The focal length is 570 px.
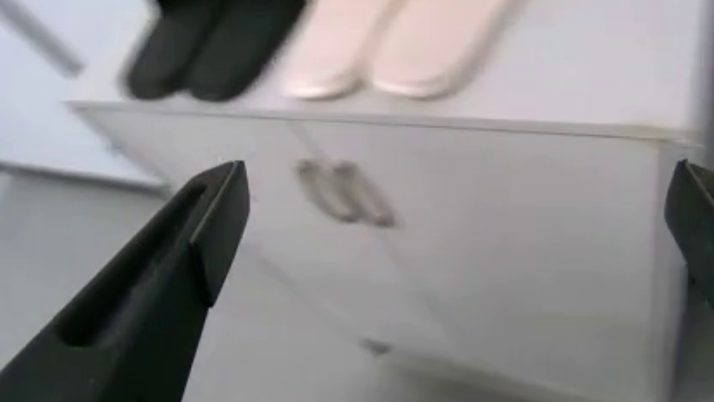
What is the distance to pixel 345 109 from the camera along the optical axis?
427 millimetres

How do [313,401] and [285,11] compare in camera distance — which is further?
[313,401]

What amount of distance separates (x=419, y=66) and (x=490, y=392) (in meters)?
0.817

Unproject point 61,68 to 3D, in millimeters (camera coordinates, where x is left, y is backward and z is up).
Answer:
(577, -1187, 262)

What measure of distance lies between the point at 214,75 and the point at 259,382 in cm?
92.0

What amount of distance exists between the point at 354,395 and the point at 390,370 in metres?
0.090

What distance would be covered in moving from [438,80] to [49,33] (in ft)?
3.089

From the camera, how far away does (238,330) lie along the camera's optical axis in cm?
133.3

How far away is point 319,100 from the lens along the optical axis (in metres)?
0.441

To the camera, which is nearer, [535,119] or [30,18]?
[535,119]

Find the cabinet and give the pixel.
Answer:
(564,261)

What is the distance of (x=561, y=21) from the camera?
401 mm

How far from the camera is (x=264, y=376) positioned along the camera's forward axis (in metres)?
1.252

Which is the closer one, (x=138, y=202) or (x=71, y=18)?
(x=71, y=18)

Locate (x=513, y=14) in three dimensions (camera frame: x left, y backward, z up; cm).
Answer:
(-11.9, -42.1, 14.2)

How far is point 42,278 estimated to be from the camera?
5.450 ft

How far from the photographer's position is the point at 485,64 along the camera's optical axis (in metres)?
0.403

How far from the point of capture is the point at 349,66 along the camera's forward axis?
0.442 metres
